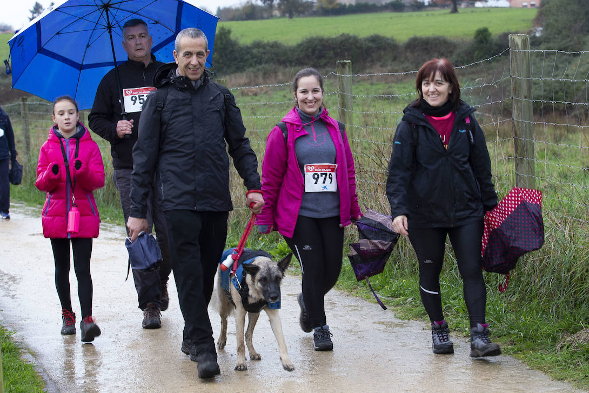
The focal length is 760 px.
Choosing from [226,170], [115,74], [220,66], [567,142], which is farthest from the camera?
[220,66]

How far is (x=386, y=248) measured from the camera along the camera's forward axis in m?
5.43

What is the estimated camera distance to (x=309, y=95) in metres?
5.15

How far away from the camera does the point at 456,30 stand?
5466cm

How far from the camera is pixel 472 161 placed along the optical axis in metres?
4.94

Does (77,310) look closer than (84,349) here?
No

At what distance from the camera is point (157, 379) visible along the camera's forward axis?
4.65 metres

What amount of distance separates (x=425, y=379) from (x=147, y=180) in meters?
2.06

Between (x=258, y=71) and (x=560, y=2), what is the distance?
20659 mm

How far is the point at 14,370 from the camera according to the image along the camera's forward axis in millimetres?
4695

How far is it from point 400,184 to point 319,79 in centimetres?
93

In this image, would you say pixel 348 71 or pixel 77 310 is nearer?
pixel 77 310

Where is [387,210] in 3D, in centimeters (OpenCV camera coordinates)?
(88, 13, 718)

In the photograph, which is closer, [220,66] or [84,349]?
[84,349]

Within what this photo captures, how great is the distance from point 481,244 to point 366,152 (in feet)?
9.57

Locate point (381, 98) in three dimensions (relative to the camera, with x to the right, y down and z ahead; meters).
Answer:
(0.95, -1.07, 8.25)

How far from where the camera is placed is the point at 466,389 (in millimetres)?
4256

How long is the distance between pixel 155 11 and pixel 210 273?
2.55 meters

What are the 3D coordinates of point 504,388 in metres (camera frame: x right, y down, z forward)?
(1.18, 1.08, 4.25)

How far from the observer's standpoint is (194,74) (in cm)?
466

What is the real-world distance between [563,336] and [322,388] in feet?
5.47

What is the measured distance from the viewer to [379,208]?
289 inches

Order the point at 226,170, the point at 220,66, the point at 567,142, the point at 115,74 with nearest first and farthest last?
1. the point at 226,170
2. the point at 115,74
3. the point at 567,142
4. the point at 220,66
